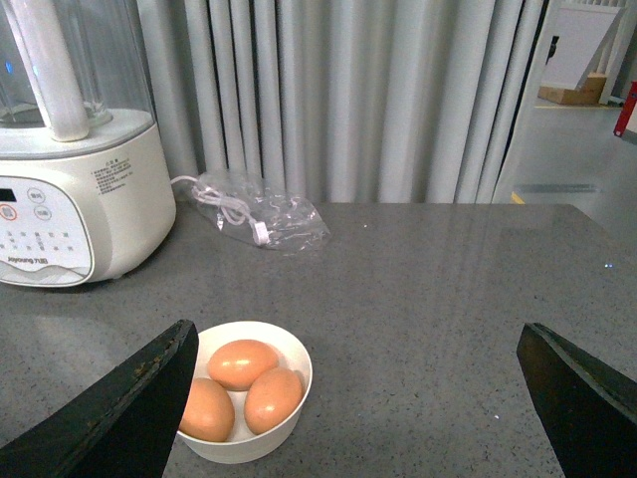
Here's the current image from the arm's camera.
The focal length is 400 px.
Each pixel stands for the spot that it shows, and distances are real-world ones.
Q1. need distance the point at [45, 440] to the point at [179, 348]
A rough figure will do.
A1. ~3 cm.

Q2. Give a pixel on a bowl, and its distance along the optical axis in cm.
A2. [250, 448], 27 cm

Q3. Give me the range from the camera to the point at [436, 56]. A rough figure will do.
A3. ~62 cm.

